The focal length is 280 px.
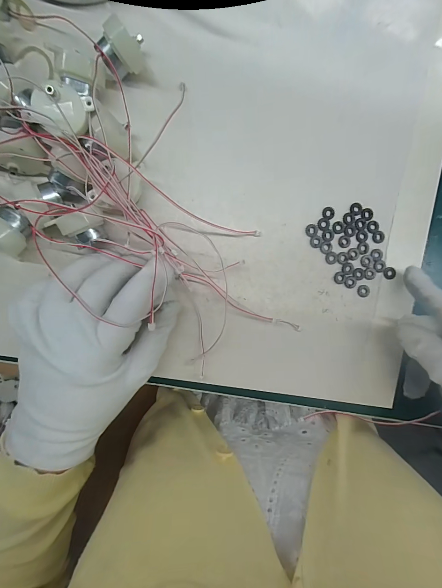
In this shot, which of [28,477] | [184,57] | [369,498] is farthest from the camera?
[184,57]

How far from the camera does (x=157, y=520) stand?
161 millimetres

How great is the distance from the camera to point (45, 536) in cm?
22.7

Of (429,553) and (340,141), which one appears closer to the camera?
(429,553)

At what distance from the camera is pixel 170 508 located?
16.6 cm

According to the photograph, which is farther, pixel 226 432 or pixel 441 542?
pixel 226 432

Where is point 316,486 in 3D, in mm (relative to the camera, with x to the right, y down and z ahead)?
(62, 125, 179)

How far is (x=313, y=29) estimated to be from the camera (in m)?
0.225

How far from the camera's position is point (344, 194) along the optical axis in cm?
23.5

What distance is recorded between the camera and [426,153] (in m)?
0.240

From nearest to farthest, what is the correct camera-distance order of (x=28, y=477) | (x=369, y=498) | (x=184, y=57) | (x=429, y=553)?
(x=429, y=553)
(x=369, y=498)
(x=28, y=477)
(x=184, y=57)

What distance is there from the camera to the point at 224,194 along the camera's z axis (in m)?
0.228

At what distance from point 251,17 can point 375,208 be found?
0.184 m

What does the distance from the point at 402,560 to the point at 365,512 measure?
23 mm

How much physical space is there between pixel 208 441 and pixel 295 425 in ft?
0.274

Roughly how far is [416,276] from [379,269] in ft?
0.092

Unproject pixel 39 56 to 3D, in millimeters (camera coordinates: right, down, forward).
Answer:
(-135, -178, 206)

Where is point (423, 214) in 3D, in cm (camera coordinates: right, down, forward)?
(17.9, -7.1, 24.4)

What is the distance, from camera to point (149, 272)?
0.185m

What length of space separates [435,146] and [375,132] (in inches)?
2.17

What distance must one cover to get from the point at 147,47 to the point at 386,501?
352 mm

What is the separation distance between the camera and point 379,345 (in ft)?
0.803
